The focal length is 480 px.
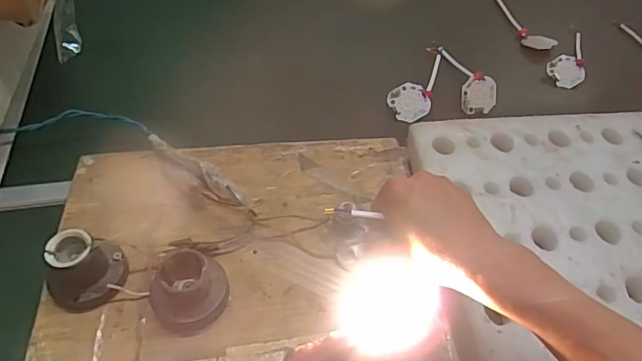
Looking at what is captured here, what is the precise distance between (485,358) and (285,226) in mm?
208

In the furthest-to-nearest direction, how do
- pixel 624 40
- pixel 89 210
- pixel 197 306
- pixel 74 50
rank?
1. pixel 624 40
2. pixel 74 50
3. pixel 89 210
4. pixel 197 306

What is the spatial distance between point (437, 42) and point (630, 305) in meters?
0.42

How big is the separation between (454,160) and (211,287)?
0.26 meters

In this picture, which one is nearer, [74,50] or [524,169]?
[524,169]

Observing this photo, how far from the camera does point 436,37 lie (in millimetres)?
673

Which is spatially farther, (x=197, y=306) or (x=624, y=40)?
(x=624, y=40)

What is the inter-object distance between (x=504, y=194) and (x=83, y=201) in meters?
0.40

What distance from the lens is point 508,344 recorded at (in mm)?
384

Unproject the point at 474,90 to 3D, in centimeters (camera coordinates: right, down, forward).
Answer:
(19.3, -11.3, 58.0)

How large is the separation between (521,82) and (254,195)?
16.40 inches

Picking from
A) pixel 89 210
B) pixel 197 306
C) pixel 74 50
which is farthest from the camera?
pixel 74 50

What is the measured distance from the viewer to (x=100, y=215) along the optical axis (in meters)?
0.46

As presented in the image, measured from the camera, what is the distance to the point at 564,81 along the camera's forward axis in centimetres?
62.1

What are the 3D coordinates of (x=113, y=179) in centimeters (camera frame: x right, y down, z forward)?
(-19.5, -0.2, 48.8)

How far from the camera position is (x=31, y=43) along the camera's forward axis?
1.811 feet

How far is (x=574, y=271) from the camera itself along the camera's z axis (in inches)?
16.57

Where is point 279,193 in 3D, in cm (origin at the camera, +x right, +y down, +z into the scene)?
(-3.9, 1.2, 48.2)

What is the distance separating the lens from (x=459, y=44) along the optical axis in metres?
0.68

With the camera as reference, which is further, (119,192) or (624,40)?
(624,40)

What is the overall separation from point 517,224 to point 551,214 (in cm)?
3.8

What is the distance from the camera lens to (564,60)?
2.046ft

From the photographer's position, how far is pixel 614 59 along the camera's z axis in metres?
0.65
